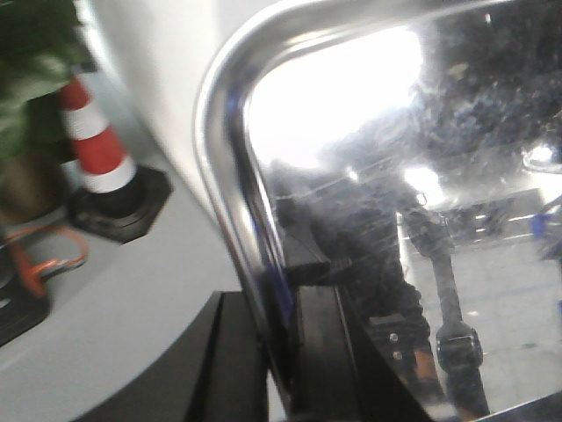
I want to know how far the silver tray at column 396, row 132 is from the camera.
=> It's roughly 14.3 cm from the lens.
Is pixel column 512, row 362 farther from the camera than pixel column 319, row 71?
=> yes
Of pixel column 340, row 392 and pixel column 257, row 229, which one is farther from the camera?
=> Pixel column 257, row 229 sits farther back.
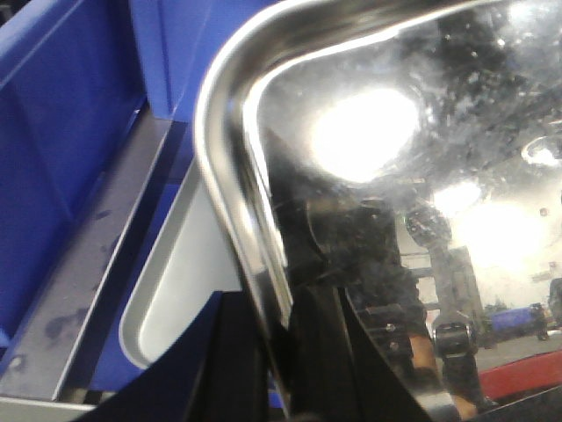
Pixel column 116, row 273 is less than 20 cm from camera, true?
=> no
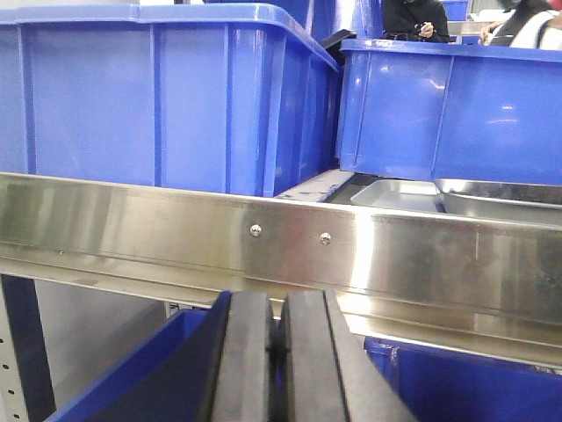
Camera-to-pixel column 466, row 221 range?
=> I'd estimate 28.9 cm.
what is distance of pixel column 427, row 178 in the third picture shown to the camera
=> Roughly 58.5 cm from the viewpoint.
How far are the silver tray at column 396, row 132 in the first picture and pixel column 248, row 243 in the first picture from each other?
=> Roughly 6.1 cm in a straight line.
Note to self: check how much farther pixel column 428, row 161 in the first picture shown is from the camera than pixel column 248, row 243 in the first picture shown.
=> by 2.2 cm
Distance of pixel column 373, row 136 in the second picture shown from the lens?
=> The camera is 13.9 cm from pixel column 373, row 136 in the second picture shown.
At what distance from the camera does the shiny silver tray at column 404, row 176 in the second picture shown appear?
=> Somewhere near 14.2 cm.
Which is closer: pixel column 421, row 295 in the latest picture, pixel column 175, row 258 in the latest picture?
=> That would be pixel column 421, row 295 in the latest picture.
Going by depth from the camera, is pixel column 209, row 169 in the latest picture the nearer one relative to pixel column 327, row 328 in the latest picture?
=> no
